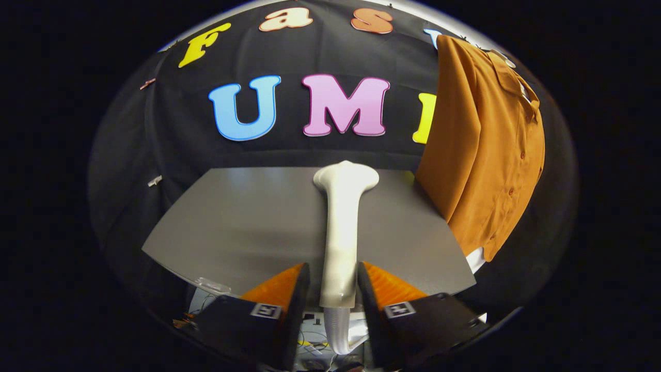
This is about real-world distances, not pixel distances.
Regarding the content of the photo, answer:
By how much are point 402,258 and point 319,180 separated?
0.667 ft

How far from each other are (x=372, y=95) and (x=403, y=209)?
59.5cm

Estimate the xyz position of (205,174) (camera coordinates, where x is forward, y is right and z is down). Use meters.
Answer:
(0.343, -0.332, -0.055)

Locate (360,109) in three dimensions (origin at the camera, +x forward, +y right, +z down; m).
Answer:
(0.623, 0.108, -0.398)

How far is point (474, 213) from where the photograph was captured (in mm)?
231

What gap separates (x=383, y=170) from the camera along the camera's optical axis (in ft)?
1.228

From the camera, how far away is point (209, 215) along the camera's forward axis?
22.9 cm

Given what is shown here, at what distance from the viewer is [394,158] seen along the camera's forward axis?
781mm

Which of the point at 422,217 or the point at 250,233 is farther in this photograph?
the point at 422,217

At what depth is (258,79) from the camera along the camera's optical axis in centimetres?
46.7

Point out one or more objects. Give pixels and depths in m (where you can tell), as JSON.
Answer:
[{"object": "shirt", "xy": [485, 155]}, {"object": "steamer", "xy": [341, 232], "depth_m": 0.187}, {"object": "worktop", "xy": [248, 222], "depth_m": 0.229}]

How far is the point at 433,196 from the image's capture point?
0.284 m

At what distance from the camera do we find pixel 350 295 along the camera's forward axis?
0.126 metres

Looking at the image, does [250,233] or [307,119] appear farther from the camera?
[307,119]

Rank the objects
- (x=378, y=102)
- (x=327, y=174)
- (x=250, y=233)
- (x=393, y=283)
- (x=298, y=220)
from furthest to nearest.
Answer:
(x=378, y=102) > (x=327, y=174) > (x=298, y=220) > (x=250, y=233) > (x=393, y=283)

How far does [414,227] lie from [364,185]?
11.5 centimetres

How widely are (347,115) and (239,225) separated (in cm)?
62.0

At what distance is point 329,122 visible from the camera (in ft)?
2.108
